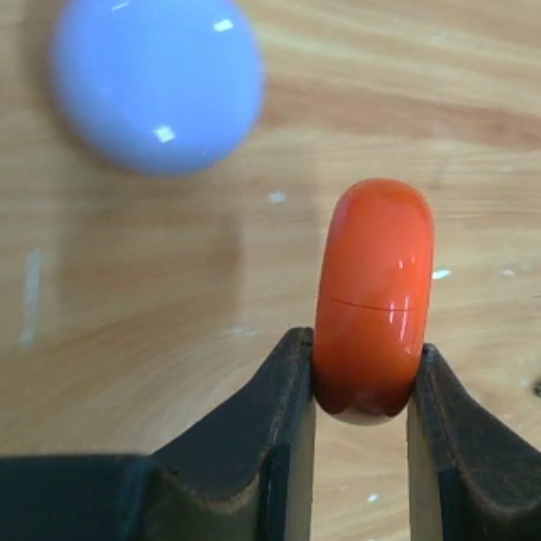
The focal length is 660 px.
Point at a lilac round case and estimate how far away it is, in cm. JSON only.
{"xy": [158, 71], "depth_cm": 14.8}
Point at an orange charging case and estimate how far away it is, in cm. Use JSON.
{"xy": [379, 247], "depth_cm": 11.4}
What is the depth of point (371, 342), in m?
0.11
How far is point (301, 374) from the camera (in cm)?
11.9
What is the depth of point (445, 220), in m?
0.23
